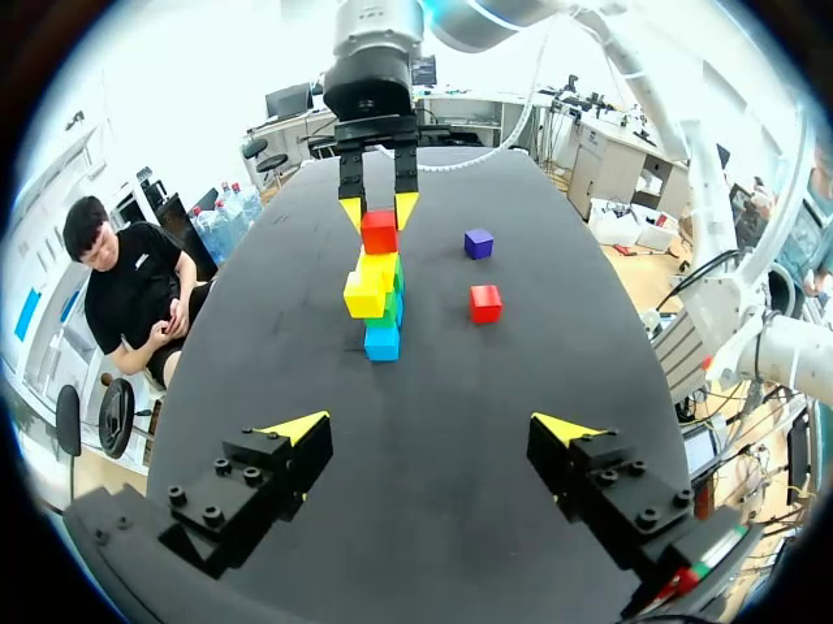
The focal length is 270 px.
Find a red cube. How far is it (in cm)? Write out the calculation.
Location: (484, 298)
Endpoints: (486, 285), (486, 323)
Size in the image = 323 - 285 = 38 px
Real size ≈ 4.3 cm
Distance = focal length · real size / size in the image = 270 · 4.3 / 38 = 30.6 cm
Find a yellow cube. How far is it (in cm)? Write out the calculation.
Location: (362, 289)
Endpoints: (364, 274), (364, 317)
Size in the image = 317 - 274 = 43 px
Real size ≈ 3.8 cm
Distance = focal length · real size / size in the image = 270 · 3.8 / 43 = 23.9 cm
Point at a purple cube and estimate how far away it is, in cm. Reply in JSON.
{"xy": [478, 239], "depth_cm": 36.0}
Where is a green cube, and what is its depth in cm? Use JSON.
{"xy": [388, 317], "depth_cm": 26.3}
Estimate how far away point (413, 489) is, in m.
0.205
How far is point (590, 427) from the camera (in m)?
0.227
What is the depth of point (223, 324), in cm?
32.4
